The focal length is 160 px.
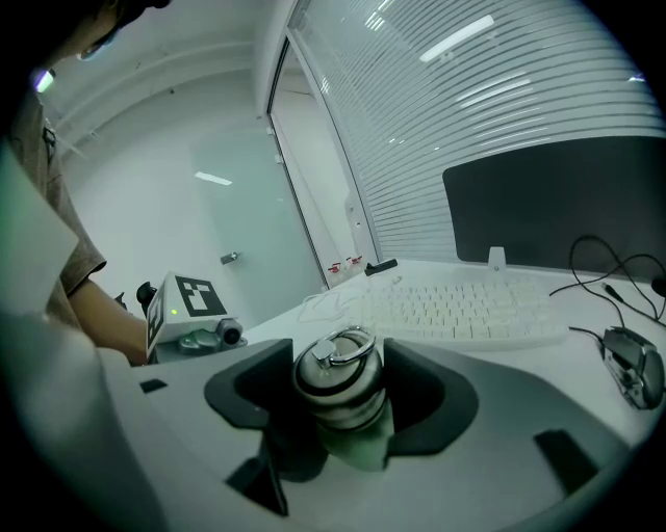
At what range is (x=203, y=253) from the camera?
3.957ft

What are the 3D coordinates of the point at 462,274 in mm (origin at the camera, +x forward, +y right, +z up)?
(320, 306, -25)

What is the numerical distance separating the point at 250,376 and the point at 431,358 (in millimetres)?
92

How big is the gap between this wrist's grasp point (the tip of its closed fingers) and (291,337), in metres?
0.280

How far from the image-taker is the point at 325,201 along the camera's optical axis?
72.47 inches

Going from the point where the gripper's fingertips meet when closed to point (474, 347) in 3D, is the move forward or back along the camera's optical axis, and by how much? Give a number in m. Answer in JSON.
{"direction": "forward", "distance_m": 0.043}

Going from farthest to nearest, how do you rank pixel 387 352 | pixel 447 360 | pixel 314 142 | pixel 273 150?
pixel 314 142
pixel 273 150
pixel 387 352
pixel 447 360

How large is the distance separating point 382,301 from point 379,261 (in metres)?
0.411

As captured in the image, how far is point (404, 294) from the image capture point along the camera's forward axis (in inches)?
12.26

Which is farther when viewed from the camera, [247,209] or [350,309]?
[247,209]

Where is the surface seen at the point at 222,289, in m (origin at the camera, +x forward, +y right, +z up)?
(1.299, -1.077, -0.237)

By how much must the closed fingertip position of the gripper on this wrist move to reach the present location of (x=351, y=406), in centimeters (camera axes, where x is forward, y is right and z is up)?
(-3.9, 1.5, -2.3)

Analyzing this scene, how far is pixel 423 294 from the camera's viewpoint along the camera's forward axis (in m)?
0.286

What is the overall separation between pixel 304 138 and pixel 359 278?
2017 millimetres

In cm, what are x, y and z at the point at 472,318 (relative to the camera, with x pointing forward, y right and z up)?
(18.2, 20.2, -8.0)

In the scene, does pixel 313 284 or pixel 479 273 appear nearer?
pixel 479 273

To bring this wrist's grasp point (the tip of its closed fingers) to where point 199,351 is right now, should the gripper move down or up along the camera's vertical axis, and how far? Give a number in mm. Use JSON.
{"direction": "down", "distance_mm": 26}

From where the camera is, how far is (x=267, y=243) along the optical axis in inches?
55.34

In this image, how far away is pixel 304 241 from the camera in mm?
1518

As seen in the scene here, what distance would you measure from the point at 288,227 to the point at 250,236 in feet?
1.220

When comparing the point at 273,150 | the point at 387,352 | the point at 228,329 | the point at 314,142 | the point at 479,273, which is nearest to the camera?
the point at 387,352

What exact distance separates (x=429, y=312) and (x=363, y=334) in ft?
0.628

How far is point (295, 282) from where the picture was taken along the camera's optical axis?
60.25 inches

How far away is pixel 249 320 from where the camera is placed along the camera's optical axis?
4.613ft

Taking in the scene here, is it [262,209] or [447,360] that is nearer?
[447,360]

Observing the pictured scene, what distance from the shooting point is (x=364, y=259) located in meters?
1.903

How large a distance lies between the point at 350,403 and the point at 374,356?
0.103ft
